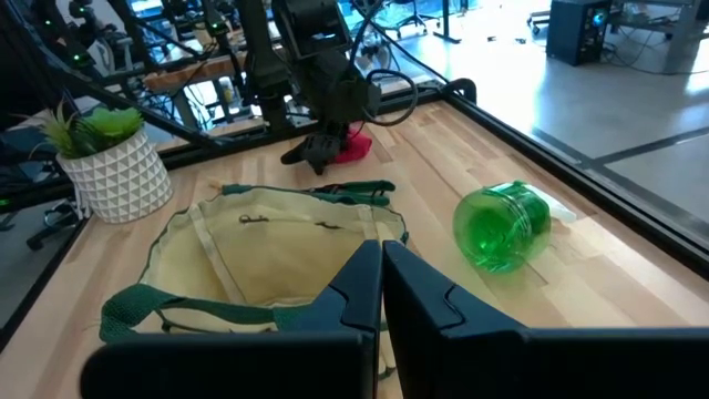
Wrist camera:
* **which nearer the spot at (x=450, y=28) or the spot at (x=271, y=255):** the spot at (x=271, y=255)
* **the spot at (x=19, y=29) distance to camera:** 56cm
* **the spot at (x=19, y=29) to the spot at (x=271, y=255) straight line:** 58cm
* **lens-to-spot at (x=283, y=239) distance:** 34cm
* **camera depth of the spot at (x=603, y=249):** 38cm
